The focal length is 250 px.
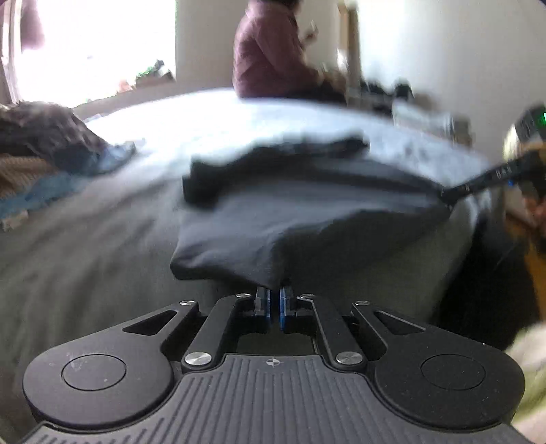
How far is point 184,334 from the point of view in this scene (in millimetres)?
76

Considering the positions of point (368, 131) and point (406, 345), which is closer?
point (406, 345)

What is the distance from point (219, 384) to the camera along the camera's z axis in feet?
0.169

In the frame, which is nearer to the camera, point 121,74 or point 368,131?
point 368,131

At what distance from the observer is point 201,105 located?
3.328ft

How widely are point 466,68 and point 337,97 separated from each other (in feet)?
3.264

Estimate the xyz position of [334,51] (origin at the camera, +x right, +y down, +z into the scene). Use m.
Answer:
(0.523, -1.516, 1.826)

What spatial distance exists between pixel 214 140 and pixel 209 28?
6.752 feet

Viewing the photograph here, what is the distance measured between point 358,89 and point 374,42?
46.5 centimetres

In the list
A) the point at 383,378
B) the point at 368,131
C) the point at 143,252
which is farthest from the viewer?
the point at 368,131

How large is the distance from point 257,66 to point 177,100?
1.852ft

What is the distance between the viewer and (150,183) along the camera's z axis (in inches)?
14.12

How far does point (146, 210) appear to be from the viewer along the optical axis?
291mm

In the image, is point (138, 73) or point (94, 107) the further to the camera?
point (138, 73)

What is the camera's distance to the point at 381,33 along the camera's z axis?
143.1 centimetres

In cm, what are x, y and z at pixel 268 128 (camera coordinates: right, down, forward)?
(-1.6, -24.1, 61.5)

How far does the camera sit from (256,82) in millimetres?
1060

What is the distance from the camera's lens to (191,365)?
0.188 ft

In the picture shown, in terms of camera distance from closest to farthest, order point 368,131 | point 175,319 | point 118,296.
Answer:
point 175,319
point 118,296
point 368,131

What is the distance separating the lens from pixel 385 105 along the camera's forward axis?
154.3 centimetres

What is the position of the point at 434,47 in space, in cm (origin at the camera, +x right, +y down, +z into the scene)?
(107.9, -119.1, 115.8)

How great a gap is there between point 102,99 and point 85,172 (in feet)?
6.059

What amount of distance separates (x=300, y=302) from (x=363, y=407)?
62mm
